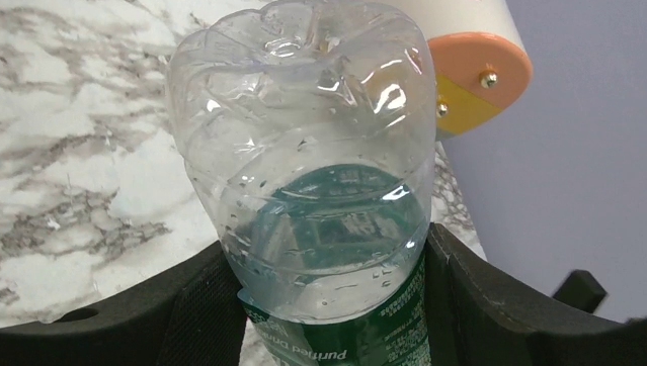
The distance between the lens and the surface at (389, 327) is twelve centimetres.
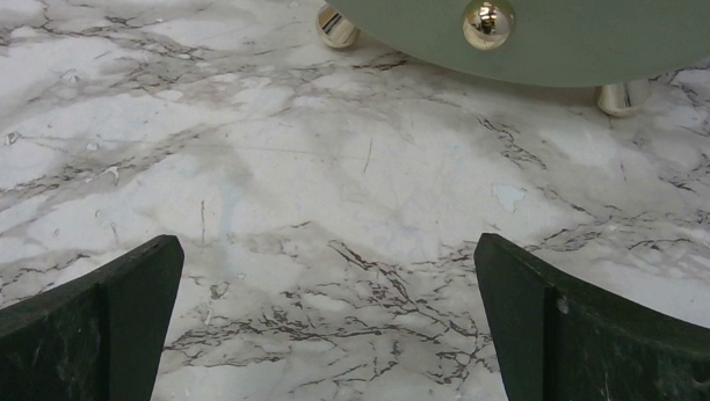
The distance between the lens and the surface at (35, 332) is eight centimetres.
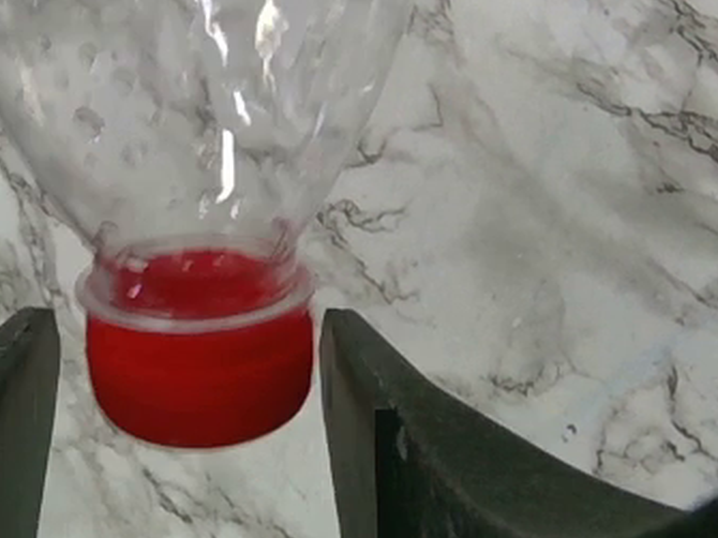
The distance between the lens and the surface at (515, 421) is thirty-three centimetres.
